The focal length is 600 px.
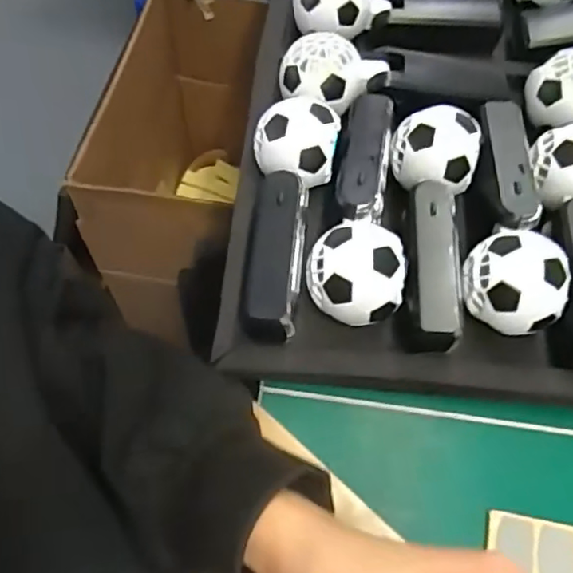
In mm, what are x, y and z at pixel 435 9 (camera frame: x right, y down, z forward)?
(128, -239, 514)

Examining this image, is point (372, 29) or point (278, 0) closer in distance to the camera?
point (372, 29)

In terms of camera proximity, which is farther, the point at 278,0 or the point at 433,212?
the point at 278,0

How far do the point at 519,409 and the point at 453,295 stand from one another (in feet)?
0.306

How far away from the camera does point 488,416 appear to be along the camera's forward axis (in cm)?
38.1

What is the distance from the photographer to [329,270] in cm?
35.5

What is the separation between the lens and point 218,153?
3.771 ft

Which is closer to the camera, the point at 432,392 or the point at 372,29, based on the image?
the point at 432,392

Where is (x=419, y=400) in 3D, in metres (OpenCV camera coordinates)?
(0.086, 0.073, 0.384)

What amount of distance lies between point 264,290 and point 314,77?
177 mm

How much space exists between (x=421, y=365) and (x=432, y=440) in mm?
51

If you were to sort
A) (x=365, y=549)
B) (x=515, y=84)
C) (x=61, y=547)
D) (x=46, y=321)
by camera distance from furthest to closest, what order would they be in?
(x=515, y=84) → (x=46, y=321) → (x=61, y=547) → (x=365, y=549)

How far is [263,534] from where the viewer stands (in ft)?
0.722

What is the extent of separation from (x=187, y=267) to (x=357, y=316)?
0.472 meters

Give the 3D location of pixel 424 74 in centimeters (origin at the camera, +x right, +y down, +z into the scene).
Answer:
(10.5, -16.2, 45.7)

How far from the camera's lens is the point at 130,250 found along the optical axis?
778mm

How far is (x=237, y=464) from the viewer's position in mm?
259

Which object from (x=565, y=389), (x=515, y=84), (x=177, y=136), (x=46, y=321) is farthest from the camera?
(x=177, y=136)

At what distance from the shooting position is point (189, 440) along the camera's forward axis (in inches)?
10.28

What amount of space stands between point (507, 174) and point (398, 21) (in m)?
0.182

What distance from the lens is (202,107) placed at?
1.082 metres

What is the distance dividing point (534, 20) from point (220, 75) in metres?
0.621

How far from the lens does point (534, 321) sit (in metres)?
0.352
